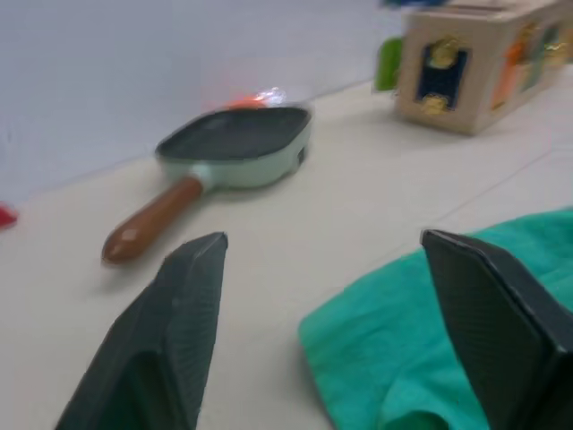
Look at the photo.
Ranking the spot at column 541, row 167 and the spot at column 499, row 230 by depth, the farther comes out as the spot at column 541, row 167.
The actual distance between the spot at column 440, row 60 and the spot at column 499, row 230 is close to 0.257 m.
Looking through the camera, the spot at column 148, row 322 is about 0.061 m away.
